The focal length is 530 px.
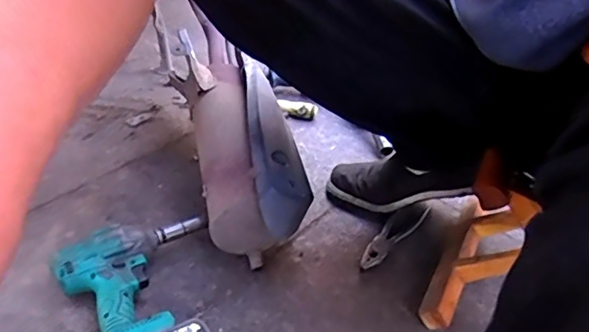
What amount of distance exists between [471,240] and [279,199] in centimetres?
30.2

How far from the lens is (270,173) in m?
0.674

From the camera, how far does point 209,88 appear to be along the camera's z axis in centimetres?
85.5

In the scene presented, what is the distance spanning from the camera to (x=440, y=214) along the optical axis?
85.5 cm

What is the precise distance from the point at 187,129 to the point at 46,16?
2.521 ft

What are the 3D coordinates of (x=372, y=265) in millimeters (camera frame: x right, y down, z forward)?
(110, 139, 747)

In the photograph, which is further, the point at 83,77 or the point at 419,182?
the point at 419,182

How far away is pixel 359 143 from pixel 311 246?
31.0 centimetres

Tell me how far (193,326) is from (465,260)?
14.80 inches

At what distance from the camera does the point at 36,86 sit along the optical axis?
0.241 meters

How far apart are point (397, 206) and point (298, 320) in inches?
10.34

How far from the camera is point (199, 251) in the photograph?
737 mm

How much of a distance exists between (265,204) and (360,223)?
0.728 feet

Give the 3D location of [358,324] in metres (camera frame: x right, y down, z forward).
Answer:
(0.080, 0.199, 0.672)

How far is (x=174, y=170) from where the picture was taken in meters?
0.889

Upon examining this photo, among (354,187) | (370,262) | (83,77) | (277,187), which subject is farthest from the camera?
(354,187)

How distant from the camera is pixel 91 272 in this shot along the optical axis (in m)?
0.627

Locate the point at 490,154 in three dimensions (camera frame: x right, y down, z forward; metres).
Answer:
(0.215, -0.013, 0.586)

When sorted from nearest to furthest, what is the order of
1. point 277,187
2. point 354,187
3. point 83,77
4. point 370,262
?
point 83,77 < point 277,187 < point 370,262 < point 354,187

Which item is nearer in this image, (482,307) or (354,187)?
(482,307)

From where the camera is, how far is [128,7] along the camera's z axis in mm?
281

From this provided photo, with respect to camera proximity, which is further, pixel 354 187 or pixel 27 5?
pixel 354 187

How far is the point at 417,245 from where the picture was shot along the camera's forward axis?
31.52 inches
